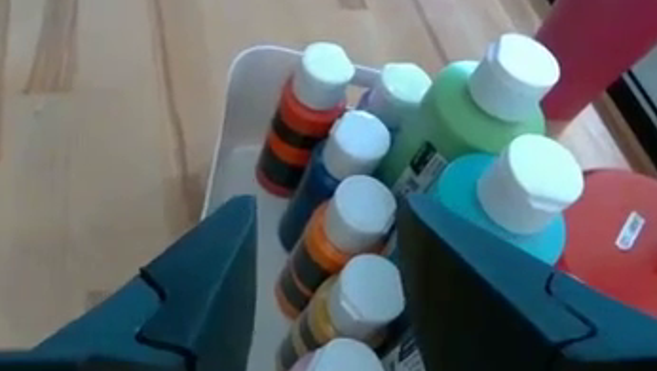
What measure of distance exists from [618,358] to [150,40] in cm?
39.3

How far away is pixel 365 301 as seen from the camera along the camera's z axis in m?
0.237

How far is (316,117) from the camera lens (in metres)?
0.306

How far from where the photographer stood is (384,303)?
0.779 feet

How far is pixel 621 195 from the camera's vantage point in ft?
1.358

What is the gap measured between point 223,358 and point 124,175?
29.2 cm

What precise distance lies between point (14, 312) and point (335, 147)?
0.569 feet

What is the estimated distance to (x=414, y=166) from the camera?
0.891 feet

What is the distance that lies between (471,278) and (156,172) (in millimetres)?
299

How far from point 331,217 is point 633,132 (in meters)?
0.333

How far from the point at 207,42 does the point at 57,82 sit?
0.105m

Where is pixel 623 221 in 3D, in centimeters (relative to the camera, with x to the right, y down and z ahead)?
(18.2, 2.1, 40.1)

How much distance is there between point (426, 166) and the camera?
0.870ft

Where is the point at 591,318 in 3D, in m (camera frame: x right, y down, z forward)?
(0.027, 0.014, 0.069)

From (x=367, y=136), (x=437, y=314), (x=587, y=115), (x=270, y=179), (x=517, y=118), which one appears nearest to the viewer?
(x=437, y=314)

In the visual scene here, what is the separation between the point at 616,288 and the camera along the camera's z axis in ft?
1.219

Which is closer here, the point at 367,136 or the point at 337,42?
the point at 367,136

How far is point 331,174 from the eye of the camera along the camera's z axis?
28.6cm

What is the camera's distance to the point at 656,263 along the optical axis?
1.273 feet

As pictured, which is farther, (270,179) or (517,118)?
(270,179)

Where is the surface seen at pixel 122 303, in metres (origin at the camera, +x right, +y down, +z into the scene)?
(-0.023, 0.013, 0.068)

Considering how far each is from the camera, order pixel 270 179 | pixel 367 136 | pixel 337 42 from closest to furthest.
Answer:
pixel 367 136 < pixel 270 179 < pixel 337 42

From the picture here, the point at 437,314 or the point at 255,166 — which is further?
the point at 255,166
